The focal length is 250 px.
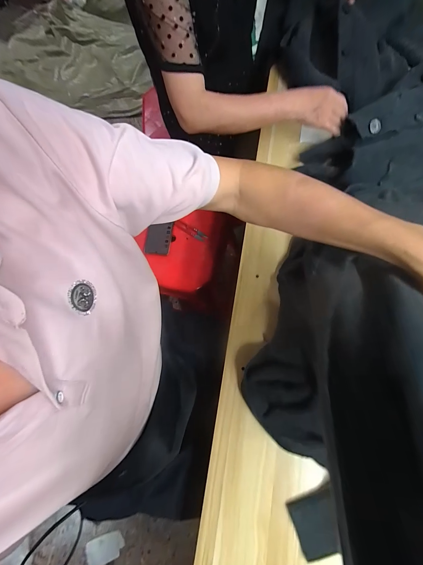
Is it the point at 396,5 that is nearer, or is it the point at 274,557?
the point at 274,557

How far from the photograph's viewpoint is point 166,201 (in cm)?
26.7

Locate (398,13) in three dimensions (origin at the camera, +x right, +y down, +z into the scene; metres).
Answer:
(0.434, -0.623, 0.537)

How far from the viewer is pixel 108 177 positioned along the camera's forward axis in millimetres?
230

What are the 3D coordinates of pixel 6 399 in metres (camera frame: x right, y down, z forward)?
(-0.150, 0.085, 0.193)

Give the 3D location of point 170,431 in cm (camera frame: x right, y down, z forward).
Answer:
(-6.8, 25.5, 43.6)

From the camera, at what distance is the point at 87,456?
28.8cm

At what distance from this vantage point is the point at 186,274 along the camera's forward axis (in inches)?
28.44

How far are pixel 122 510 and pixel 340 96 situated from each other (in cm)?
88.0

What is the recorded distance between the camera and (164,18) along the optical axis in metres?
0.403

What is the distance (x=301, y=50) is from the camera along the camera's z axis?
0.540 metres

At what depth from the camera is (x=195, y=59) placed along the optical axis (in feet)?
1.457

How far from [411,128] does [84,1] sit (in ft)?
7.793

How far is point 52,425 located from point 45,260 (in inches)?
5.91

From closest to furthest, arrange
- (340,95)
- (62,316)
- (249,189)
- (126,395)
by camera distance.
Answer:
(62,316) → (249,189) → (126,395) → (340,95)

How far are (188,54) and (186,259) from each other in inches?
17.70

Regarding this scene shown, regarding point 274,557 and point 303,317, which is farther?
point 274,557

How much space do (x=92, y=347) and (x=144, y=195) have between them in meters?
0.173

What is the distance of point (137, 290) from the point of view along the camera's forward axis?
348mm

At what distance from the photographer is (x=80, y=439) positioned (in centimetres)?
27.6

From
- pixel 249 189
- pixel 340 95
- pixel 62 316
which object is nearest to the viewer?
pixel 62 316

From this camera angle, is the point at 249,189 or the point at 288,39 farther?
the point at 288,39

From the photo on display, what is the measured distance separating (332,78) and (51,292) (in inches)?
26.69
